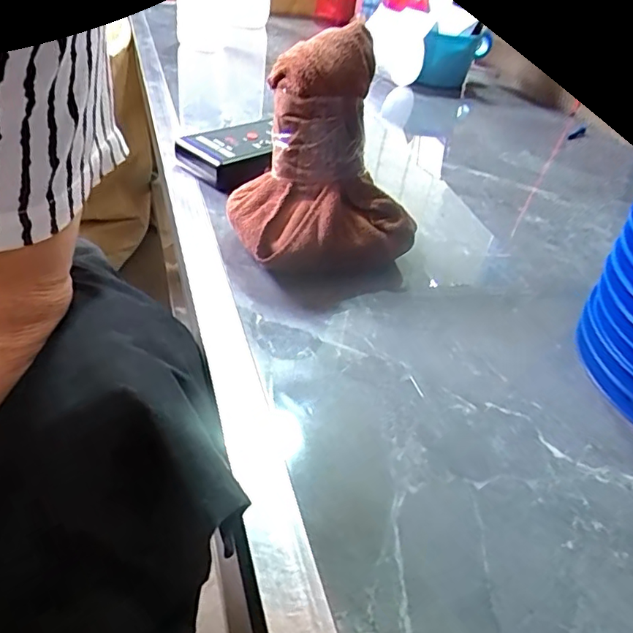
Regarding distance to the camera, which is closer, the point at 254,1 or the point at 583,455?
the point at 583,455

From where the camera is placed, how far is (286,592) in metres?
0.205

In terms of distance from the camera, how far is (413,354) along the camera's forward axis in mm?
329

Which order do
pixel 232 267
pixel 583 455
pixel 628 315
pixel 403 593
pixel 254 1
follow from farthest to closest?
pixel 254 1 → pixel 232 267 → pixel 628 315 → pixel 583 455 → pixel 403 593

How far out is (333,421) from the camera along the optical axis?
0.276 metres

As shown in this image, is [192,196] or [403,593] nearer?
[403,593]

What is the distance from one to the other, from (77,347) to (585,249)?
1.336 feet

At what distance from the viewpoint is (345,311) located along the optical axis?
34.8 cm

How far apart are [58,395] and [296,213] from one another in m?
0.194

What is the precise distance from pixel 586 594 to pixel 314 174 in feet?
0.915

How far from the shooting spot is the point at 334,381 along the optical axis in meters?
0.300

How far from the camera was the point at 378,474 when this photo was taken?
254 mm

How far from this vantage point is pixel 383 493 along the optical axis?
247 mm

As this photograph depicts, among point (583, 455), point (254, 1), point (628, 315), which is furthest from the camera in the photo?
point (254, 1)

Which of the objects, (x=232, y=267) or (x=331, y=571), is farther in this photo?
(x=232, y=267)

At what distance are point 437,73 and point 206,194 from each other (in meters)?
0.553

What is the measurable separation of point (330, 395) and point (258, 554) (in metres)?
0.097

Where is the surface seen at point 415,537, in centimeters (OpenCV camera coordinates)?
(4.1, 9.2, 23.0)

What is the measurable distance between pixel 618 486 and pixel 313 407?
15.2 cm

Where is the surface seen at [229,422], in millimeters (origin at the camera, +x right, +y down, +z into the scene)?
(-42, 51, 268)

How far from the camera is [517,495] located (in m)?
0.254

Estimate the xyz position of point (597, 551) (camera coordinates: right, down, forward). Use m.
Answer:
(0.120, 0.100, 0.236)

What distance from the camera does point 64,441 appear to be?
225mm
